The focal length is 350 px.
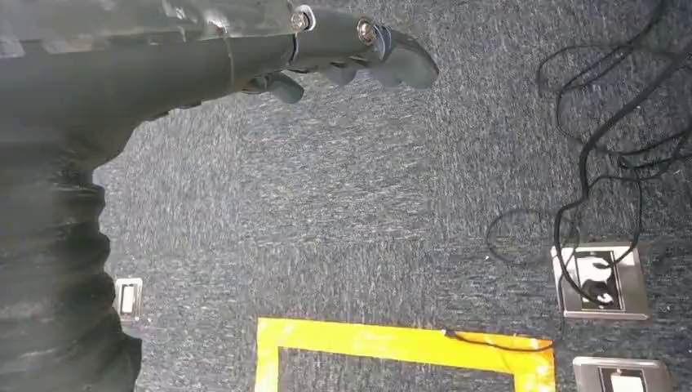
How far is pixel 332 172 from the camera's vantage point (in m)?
0.769

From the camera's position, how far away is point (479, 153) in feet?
2.105

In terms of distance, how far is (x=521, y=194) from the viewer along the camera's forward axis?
59.9cm

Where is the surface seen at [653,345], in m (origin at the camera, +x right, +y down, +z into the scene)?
(0.428, 0.209, 0.491)

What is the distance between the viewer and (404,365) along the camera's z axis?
2.081 ft

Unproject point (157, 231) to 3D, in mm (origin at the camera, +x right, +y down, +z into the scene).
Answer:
(-552, 96, 987)

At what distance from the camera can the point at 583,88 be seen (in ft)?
1.915

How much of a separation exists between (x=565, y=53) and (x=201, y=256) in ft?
2.973

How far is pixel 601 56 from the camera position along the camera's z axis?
578 mm

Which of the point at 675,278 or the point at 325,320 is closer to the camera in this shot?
the point at 675,278

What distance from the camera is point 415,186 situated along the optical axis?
0.684 m

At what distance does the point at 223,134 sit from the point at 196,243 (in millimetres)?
298

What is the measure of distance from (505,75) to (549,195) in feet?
0.777

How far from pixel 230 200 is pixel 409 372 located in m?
0.573

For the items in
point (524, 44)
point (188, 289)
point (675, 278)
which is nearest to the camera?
point (675, 278)

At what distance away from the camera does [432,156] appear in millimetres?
680

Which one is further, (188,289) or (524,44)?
(188,289)

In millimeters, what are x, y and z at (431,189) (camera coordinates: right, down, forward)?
(151, -17, 669)

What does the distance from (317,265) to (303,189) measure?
17.3 cm

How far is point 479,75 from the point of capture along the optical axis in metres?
0.666

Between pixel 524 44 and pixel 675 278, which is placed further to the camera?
pixel 524 44

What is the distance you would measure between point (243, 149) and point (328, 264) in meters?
0.383

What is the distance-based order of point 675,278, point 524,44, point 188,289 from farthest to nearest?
point 188,289 → point 524,44 → point 675,278
